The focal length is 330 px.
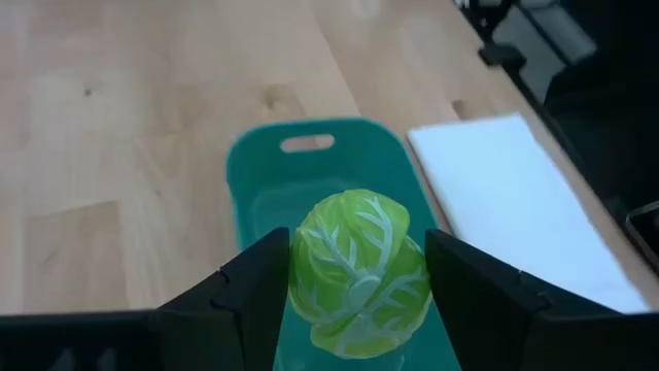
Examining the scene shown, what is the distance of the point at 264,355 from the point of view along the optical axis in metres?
0.08

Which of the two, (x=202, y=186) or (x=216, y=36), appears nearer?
(x=202, y=186)

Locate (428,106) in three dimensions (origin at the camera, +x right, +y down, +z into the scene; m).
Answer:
(0.088, -0.075, 0.303)

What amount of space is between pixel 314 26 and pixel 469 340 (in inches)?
12.39

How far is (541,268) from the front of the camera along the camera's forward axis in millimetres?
235

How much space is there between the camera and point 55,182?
20.5cm

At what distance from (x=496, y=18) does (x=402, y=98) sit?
0.41m

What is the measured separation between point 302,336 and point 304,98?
18.2 cm

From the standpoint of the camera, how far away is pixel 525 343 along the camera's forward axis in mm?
61

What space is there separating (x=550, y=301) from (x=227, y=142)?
0.730 ft

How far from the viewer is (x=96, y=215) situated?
201 millimetres

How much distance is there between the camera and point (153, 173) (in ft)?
0.72

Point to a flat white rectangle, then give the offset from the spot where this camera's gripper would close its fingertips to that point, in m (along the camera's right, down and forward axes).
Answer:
(506, 196), offset (0.126, -0.013, 0.150)

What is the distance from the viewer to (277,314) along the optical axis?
0.09 meters

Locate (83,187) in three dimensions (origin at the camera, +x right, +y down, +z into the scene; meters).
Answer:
(-0.156, -0.001, 0.207)

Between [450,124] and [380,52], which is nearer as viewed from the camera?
[450,124]

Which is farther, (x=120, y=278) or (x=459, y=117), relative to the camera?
(x=459, y=117)

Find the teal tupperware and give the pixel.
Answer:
(308,180)

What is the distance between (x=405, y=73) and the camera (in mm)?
318
